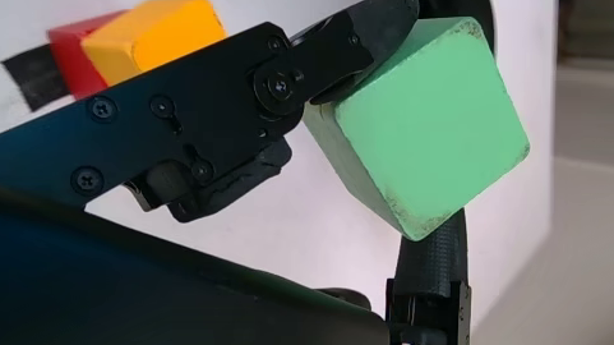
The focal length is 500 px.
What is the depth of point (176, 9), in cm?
22.1
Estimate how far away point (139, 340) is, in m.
0.06
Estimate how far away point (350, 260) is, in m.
0.52
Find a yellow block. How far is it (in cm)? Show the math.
Location: (166, 27)
Edge pixels: (89, 59), (212, 8)
Size in pixels = sqrt((212 - 89)^2 + (59 - 8)^2) = 133 px
Actual size ≈ 6.4 cm
Distance from the camera = focal length * actual size / size in pixels = 500 * 6.4 / 133 = 24.1 cm
